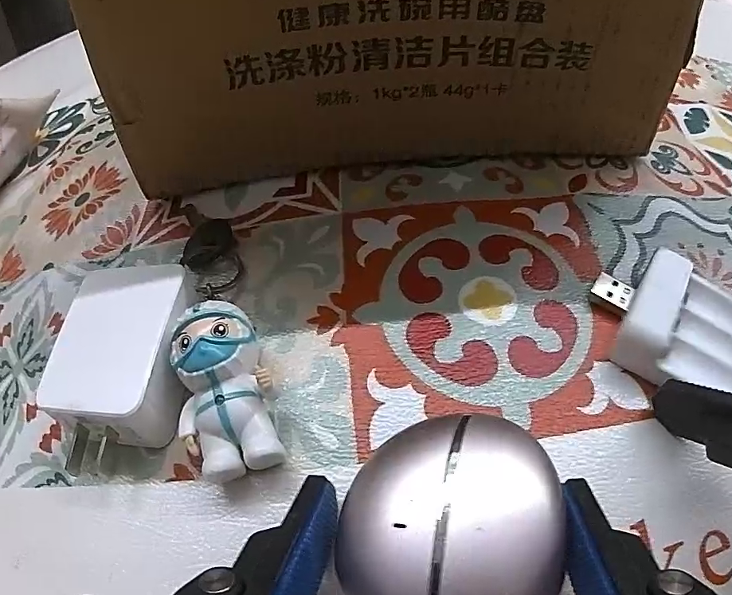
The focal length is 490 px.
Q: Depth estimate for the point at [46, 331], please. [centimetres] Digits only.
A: 17.0
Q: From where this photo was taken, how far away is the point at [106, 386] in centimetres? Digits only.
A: 12.4
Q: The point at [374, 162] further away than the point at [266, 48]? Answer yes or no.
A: Yes
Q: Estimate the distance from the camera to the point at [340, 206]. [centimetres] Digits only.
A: 19.1
